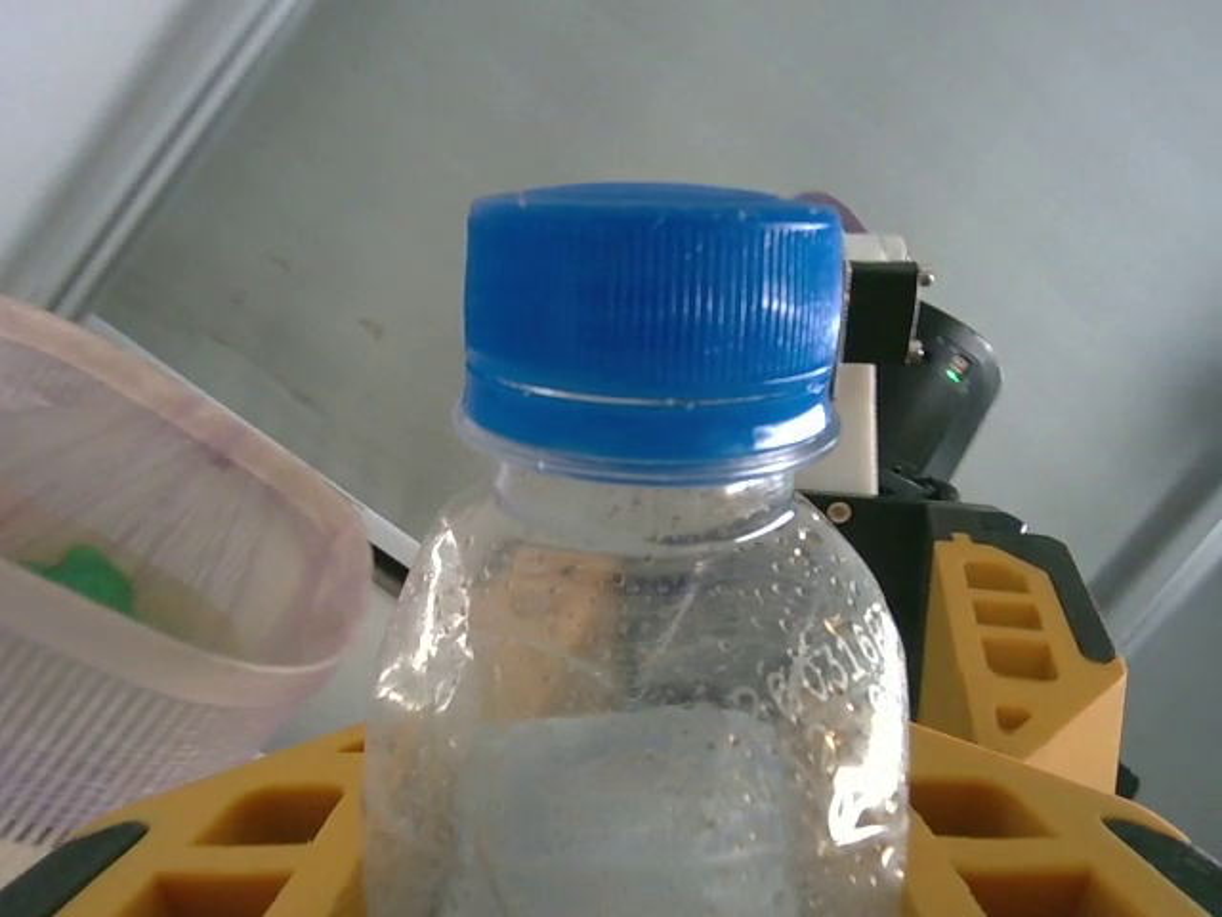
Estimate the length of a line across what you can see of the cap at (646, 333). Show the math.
Physical size ≈ 3.4 cm
Edges: (464, 331), (840, 337)
Size in pixels = sqrt((840 - 464)^2 + (337 - 331)^2) = 376 px
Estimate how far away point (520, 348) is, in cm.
6.4
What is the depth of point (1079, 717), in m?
0.109
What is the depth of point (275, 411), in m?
0.752
